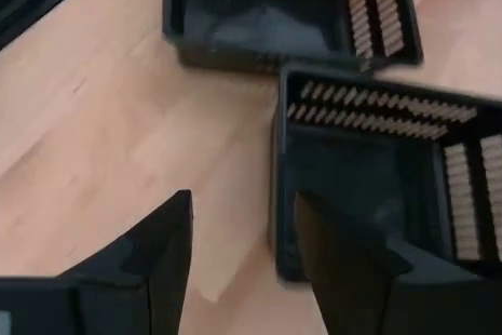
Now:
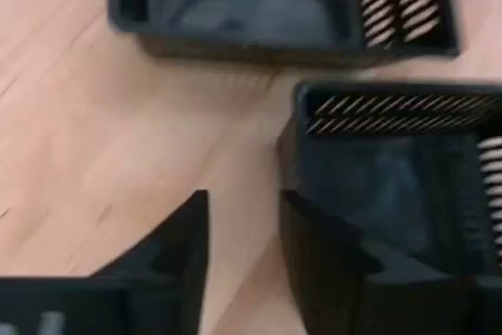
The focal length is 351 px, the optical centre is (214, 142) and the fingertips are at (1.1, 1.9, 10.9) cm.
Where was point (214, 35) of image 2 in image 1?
[234, 45]
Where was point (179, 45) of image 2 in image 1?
[207, 55]
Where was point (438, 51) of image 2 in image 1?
[405, 60]
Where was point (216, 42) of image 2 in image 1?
[236, 50]
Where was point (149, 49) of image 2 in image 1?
[184, 59]
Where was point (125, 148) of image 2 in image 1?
[163, 136]
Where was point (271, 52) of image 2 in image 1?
[278, 62]
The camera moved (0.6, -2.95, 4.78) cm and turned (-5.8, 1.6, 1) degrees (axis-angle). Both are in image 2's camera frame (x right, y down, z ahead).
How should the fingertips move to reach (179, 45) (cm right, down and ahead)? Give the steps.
Match in image 1: (207, 55)
Lens distortion: small
With the camera's turn undone = (207, 55) rotated by (5.8, -1.6, -1) degrees = (195, 16)
Parallax in y = 16 - 45 = -29 px
Pixels from centre = 16 - 142 = -126 px
Depth = (focal length · move down - pixels from centre · move ahead) / parallax = (351 · (-2.95) - (-126) · 4.78) / (-29) = (-1035.45 - (-602.28)) / (-29) = -433.17 / (-29) = 14.9 cm
Right of the camera = (x - centre x) · depth / focal length = (179 - 214) · 14.9 / 351 = -1.5 cm
Down from the camera = (y - centre y) · depth / focal length = (45 - 142) · 14.9 / 351 = -4.1 cm
From the fingertips = (right, down, depth) - fingertips = (-1.5, -4.1, 14.9) - (1.1, 1.9, 10.9) = (-2.6, -6.0, 4.0) cm
Between the fingers? no
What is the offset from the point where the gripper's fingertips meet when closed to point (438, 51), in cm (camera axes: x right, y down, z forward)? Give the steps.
Match in image 1: (405, 60)
Lens distortion: small
With the camera's turn undone = (405, 60) rotated by (5.8, -1.6, -1) degrees = (396, 20)
Parallax in x = 396 - 438 = -42 px
Pixels from centre = 396 - 214 = 182 px
Depth = (focal length · move right - pixels from centre · move ahead) / parallax = (351 · 0.6 - 182 · 4.78) / (-42) = (210.6 - 869.96) / (-42) = -659.36 / (-42) = 15.7 cm
Right of the camera = (x - centre x) · depth / focal length = (438 - 214) · 15.7 / 351 = 10.0 cm
Down from the camera = (y - centre y) · depth / focal length = (51 - 142) · 15.7 / 351 = -4.1 cm
From the fingertips = (right, down, depth) - fingertips = (10.0, -4.1, 15.7) - (1.1, 1.9, 10.9) = (8.9, -6.0, 4.8) cm
Between the fingers? no
